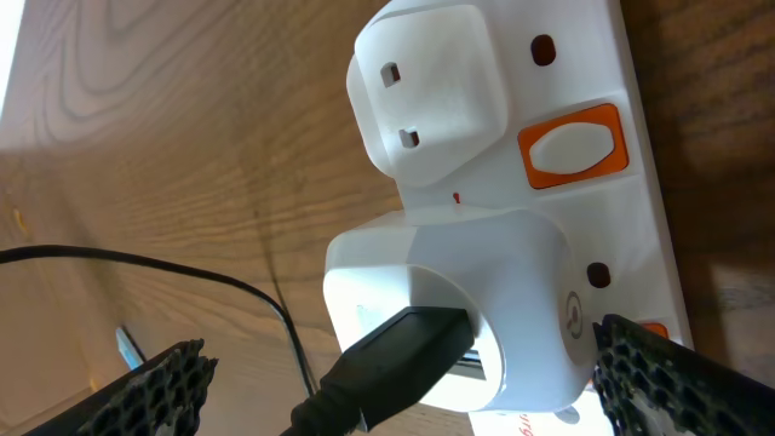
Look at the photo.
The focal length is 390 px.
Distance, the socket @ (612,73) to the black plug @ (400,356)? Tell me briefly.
~7.4 cm
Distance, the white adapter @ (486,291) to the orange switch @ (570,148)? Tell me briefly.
~4.1 cm
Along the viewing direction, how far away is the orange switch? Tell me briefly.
About 9.0 cm.
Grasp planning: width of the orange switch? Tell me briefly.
Approximately 1.5 cm.
